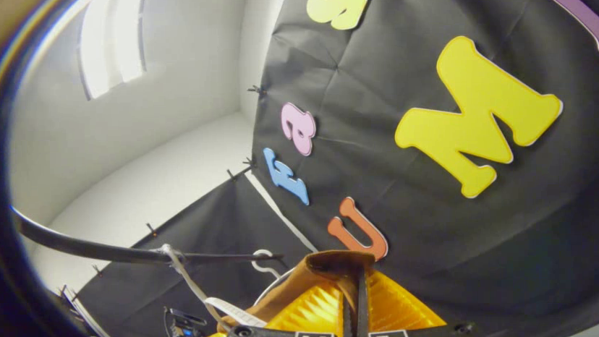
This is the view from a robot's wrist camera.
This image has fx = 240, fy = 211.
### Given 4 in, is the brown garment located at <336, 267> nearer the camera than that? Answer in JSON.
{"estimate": false}

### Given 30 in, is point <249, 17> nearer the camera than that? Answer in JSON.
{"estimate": false}

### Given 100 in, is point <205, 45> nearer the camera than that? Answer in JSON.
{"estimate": true}

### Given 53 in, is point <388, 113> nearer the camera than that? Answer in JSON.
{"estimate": true}

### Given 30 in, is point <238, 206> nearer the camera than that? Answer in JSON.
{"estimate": false}

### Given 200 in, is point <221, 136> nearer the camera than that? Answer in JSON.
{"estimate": true}

